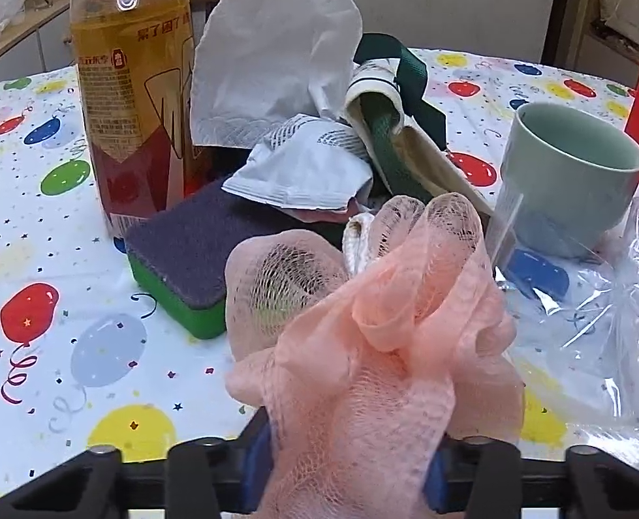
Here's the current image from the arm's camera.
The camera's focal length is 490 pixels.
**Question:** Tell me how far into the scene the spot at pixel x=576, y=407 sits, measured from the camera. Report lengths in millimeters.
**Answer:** That's 198 mm.

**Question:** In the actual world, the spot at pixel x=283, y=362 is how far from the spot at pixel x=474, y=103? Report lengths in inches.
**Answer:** Looks like 16.2 in.

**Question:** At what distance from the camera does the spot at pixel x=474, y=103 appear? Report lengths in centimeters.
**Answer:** The spot at pixel x=474, y=103 sits about 46.1 cm away.

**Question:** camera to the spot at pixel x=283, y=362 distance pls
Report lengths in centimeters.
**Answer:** Approximately 13.2 cm.

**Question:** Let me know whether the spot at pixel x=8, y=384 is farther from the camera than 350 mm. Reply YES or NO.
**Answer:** NO

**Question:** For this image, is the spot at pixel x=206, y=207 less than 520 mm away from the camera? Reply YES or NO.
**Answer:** YES

